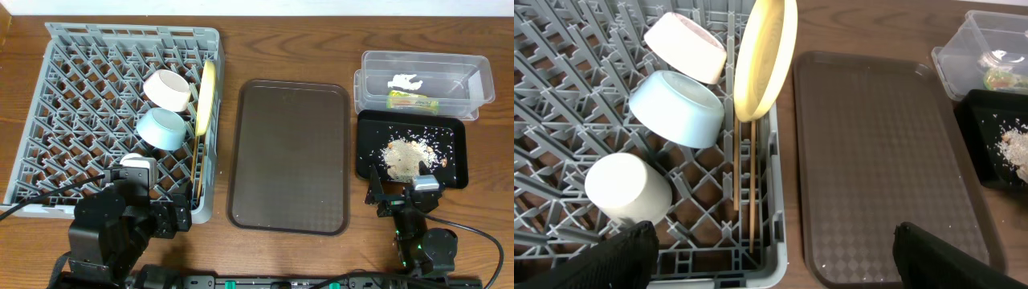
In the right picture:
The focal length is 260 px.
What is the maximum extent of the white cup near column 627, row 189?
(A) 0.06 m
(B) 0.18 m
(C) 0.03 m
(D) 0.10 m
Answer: D
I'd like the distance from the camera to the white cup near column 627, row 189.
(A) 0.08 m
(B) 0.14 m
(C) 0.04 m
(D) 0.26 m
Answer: D
